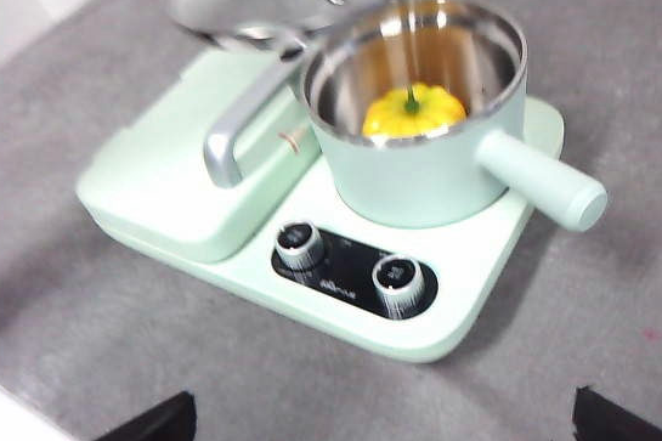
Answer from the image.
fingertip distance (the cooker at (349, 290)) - 25.8 cm.
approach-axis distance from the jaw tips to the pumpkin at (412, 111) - 30.9 cm.
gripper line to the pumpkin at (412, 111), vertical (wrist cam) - Up by 4.0 cm.
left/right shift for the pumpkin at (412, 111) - Right by 2.1 cm.
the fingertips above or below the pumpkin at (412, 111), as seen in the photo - Below.
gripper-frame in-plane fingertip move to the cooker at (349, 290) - Left by 2.4 cm, then down by 7.5 cm.
